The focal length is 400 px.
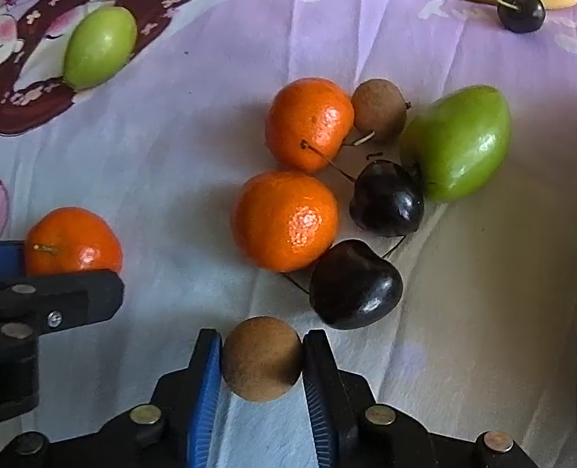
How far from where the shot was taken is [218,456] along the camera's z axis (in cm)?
12.0

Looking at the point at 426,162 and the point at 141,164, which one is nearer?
the point at 426,162

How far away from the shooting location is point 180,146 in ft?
0.549

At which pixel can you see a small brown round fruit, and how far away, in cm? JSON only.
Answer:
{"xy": [261, 362], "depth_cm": 10.7}

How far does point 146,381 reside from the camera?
0.436 ft

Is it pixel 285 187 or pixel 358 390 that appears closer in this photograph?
pixel 358 390

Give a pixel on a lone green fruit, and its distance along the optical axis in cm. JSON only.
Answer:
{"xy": [100, 47], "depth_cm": 17.5}

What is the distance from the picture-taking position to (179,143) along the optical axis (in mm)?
168

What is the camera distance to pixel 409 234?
141 millimetres

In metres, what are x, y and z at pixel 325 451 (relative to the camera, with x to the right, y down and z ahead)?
(0.009, 0.048, 0.078)

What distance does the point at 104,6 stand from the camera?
224mm

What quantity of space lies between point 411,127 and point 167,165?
0.336 ft

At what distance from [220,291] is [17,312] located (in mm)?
75

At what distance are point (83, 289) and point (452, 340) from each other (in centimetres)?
12.3

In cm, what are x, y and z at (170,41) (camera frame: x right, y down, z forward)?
(-6.5, -10.9, 19.6)

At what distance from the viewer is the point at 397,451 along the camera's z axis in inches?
2.62

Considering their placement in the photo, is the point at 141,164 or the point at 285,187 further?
the point at 141,164

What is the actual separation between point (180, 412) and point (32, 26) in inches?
12.31

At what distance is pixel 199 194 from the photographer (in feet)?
0.516
